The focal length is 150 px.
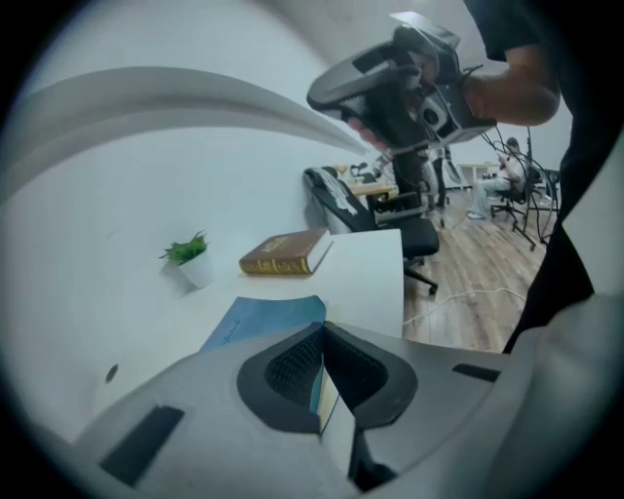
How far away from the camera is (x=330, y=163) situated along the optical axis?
1507 mm

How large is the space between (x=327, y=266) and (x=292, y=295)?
104 mm

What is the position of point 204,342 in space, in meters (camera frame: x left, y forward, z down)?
(0.206, 0.207, 0.173)

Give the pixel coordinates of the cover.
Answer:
[265,321]

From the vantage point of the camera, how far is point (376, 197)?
5.703 feet

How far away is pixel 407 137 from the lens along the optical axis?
12.0 cm

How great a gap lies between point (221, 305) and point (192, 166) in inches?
20.87

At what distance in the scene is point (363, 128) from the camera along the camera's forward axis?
0.123 m

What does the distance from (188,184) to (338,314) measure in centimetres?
64.0

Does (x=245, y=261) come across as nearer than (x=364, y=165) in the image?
Yes

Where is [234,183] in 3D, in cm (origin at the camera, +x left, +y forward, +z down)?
(36.9, 58.7, -29.9)

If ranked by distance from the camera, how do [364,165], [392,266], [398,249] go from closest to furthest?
[392,266], [398,249], [364,165]

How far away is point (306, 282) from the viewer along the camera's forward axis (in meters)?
0.301

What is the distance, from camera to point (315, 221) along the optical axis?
3.876ft

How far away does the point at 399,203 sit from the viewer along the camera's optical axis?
4.064 feet

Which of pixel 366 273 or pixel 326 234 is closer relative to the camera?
pixel 366 273

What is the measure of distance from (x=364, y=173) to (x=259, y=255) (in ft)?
8.083

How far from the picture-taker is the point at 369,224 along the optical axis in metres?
1.160
